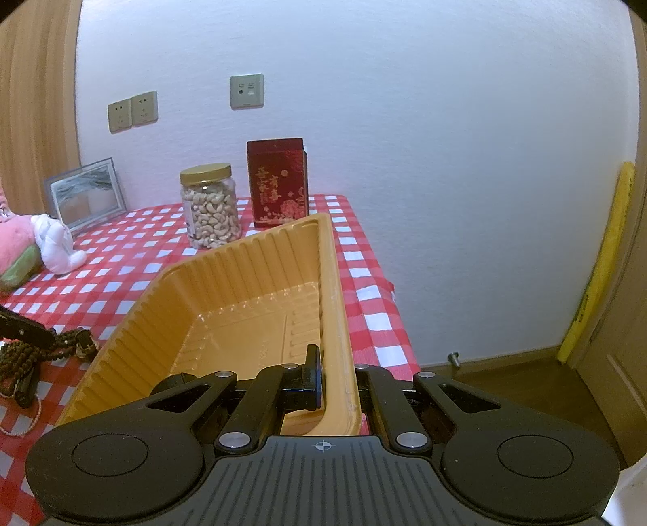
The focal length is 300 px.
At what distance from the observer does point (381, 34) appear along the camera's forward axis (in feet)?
1.86

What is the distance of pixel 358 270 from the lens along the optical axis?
42.9 cm

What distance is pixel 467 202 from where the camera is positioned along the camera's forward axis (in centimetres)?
81.2

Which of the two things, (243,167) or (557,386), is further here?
(557,386)

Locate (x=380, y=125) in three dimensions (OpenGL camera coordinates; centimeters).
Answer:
(14.0, 39.3, -69.6)

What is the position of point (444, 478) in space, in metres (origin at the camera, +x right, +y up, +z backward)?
(0.022, -0.037, -0.044)

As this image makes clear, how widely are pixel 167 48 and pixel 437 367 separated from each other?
1.45 m

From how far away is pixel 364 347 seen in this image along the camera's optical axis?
292 millimetres

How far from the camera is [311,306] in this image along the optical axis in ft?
0.86

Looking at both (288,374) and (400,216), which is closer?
(288,374)

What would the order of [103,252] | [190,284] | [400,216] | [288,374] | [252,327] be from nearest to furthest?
[288,374] < [252,327] < [190,284] < [103,252] < [400,216]

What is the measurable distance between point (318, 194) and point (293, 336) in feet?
1.98

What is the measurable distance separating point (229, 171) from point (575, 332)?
1544 mm

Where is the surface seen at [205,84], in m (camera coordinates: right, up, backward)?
(-0.304, 0.494, -0.608)

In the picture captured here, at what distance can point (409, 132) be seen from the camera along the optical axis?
2.319ft

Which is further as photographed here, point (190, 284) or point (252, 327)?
point (190, 284)

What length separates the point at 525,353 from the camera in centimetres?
117.6

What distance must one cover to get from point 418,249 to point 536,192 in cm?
46.9

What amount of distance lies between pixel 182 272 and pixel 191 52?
0.66 m

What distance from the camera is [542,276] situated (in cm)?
96.5

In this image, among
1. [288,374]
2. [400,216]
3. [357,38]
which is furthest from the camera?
[400,216]

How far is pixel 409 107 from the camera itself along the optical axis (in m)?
0.67

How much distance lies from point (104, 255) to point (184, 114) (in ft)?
1.36
